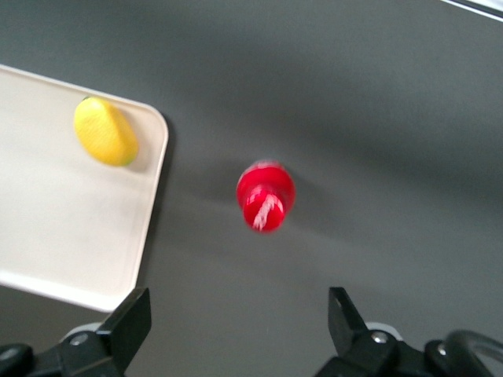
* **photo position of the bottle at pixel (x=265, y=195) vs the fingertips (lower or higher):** higher
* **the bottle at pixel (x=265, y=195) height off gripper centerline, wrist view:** 43 mm up
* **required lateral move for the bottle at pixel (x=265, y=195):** right
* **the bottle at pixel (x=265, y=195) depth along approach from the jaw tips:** 49 mm
